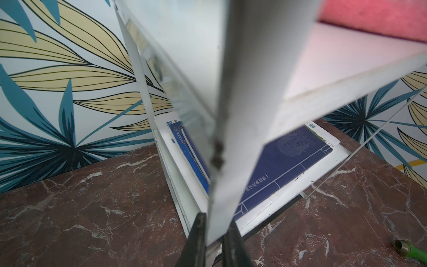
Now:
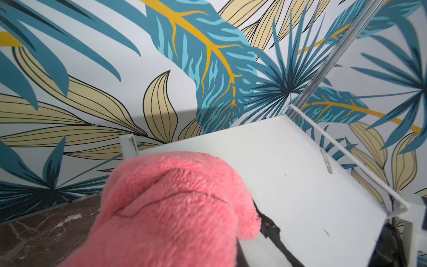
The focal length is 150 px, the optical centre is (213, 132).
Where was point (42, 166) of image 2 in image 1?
[57, 116]
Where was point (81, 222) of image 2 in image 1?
[102, 178]
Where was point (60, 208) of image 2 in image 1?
[83, 168]
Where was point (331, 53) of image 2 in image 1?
out of view
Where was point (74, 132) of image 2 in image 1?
[78, 74]
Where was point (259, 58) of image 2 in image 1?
out of view
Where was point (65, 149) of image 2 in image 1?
[73, 96]
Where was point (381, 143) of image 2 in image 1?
out of view
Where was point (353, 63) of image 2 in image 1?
out of view
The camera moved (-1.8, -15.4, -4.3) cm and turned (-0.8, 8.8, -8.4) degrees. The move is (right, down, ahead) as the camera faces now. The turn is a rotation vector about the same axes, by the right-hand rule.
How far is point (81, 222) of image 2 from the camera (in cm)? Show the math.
Same point in image 1: (102, 178)
Lens distortion: small, but non-square pixels can throw off triangulation
Depth by eye: about 37.6 cm
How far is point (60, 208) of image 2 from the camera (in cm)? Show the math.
Same point in image 1: (83, 168)
Lens distortion: small, but non-square pixels can throw off triangulation
Depth by eye: about 38.2 cm
